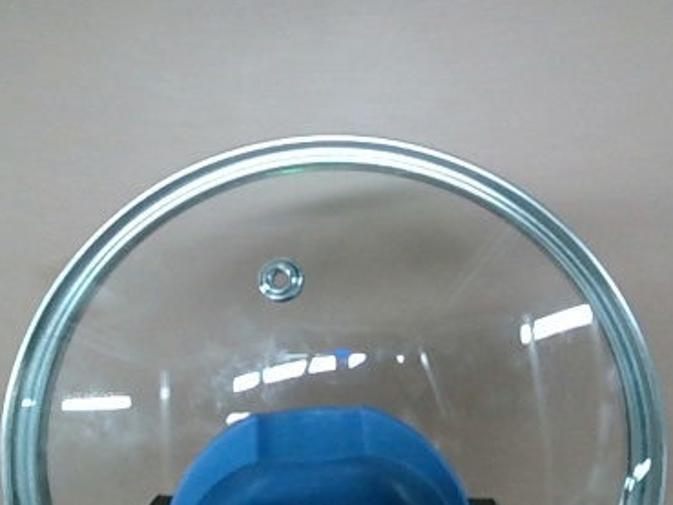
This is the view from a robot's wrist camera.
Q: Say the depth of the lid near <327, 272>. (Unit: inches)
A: Around 13.6 inches.
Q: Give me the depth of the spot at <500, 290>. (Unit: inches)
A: Roughly 13.2 inches.
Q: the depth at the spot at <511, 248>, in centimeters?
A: That's 33.6 centimeters.
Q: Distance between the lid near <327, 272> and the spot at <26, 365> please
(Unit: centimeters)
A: That's roughly 17.5 centimeters.
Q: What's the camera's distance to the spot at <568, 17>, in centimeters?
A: Depth: 32.7 centimeters.
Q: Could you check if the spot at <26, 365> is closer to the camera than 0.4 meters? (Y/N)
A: Y
